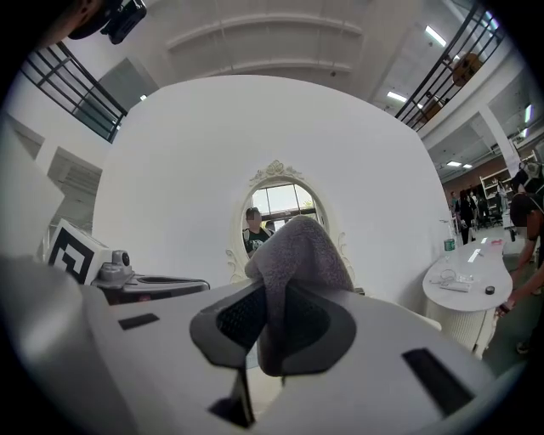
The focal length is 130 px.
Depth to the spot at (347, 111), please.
32.2 in.
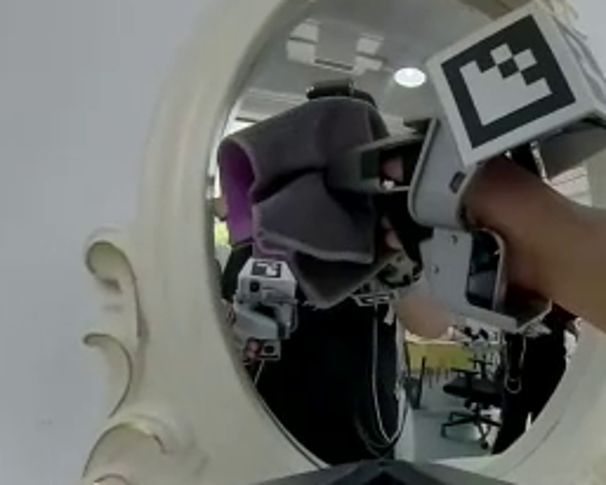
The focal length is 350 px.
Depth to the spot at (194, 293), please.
9.5 in.
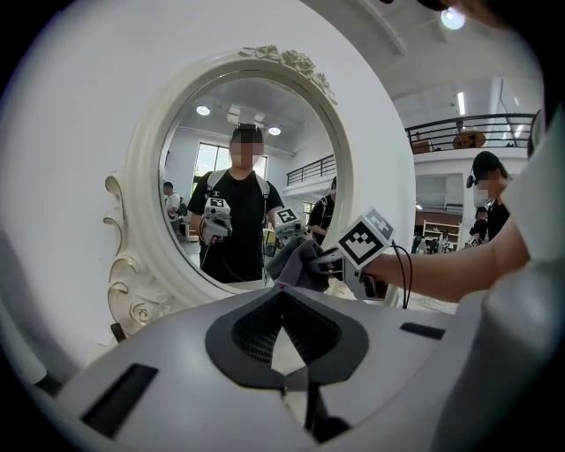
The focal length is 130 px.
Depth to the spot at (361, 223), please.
7.2 in.
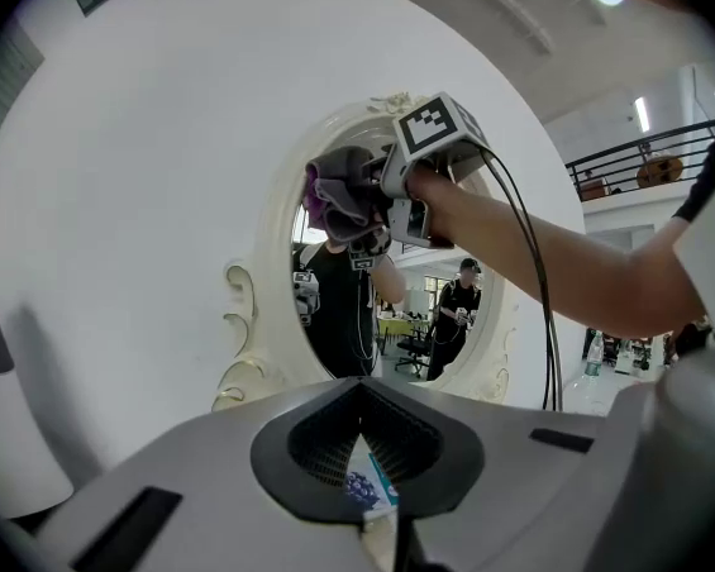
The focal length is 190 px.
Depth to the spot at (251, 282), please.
8.8 in.
